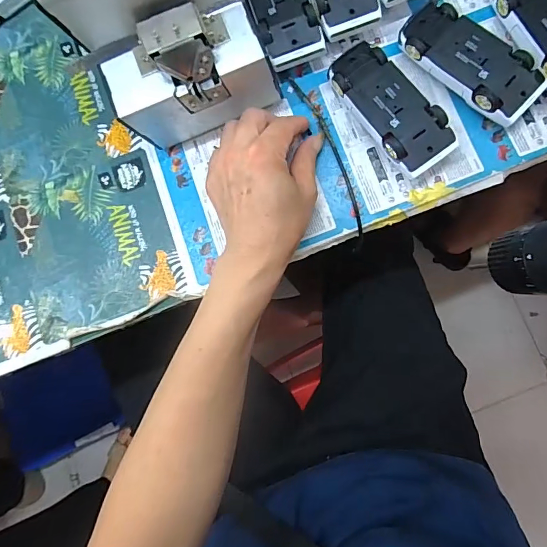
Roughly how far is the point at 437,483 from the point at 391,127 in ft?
1.132

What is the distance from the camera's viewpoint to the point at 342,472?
45.5 cm

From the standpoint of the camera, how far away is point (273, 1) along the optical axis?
1.112 ft

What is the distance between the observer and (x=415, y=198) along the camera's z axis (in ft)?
1.150

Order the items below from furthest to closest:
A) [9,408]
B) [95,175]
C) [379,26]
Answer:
[9,408]
[95,175]
[379,26]

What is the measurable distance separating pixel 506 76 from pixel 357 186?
15.3cm

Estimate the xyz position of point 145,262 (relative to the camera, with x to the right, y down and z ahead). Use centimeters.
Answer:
(-11.4, -1.3, 39.7)

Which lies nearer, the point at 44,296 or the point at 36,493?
the point at 44,296

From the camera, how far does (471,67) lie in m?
0.309

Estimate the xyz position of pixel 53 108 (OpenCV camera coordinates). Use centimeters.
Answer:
(-21.2, -16.4, 41.4)

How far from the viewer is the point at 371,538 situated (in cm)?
38.9

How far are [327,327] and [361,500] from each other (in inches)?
9.15

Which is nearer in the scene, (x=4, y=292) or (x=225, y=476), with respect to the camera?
(x=225, y=476)

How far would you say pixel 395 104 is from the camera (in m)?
0.319

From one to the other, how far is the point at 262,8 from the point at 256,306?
10.22 inches

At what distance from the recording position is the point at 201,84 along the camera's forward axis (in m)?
0.311

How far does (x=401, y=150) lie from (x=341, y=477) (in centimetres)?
33.8

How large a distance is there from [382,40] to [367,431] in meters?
0.407

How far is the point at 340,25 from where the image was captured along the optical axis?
0.329 meters

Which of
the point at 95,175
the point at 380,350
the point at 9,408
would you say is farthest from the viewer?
the point at 9,408

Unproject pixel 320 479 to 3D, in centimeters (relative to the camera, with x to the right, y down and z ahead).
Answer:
(5.3, 21.1, 45.8)

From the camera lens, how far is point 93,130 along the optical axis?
0.408m

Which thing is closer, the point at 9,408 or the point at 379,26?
the point at 379,26
